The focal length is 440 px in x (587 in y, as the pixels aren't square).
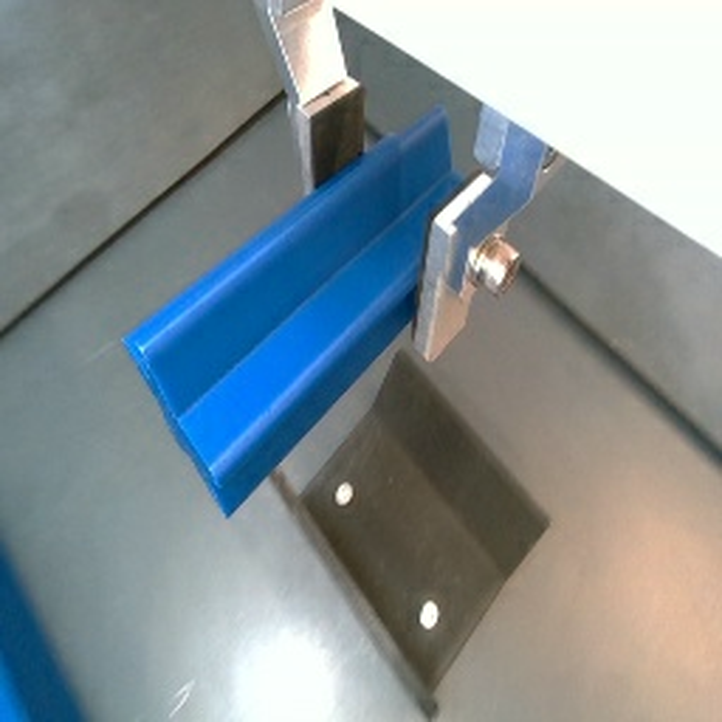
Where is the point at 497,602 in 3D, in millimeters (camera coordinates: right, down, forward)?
(89, 110, 270)

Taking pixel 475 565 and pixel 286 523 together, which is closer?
pixel 475 565

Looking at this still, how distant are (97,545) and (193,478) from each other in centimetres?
7.1

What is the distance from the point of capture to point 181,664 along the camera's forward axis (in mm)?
269

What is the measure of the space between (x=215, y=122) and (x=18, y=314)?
21.0 centimetres

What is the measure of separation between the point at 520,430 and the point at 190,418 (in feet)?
0.82

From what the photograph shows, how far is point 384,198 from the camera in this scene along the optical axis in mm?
148

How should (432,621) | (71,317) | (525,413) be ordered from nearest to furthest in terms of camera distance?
1. (432,621)
2. (525,413)
3. (71,317)

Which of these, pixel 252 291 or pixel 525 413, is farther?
pixel 525 413

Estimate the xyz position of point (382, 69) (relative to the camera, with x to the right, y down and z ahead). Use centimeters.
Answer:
(2.7, -20.0, 39.7)

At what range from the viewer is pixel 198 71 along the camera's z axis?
397 mm

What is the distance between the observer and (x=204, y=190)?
40.7 cm

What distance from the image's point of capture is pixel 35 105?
1.139ft

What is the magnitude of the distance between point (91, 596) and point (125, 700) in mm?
56

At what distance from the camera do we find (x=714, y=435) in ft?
0.95

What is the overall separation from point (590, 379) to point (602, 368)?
0.038 feet

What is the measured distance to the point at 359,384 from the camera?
0.33 m

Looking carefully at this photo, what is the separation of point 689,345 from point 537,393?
9.8 centimetres

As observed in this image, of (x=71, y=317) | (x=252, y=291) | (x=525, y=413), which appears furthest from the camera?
(x=71, y=317)

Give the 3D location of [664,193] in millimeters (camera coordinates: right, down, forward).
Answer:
(43, -18, 61)

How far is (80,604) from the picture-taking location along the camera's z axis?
0.28 meters

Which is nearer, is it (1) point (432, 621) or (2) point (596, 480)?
(1) point (432, 621)

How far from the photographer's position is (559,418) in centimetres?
30.8
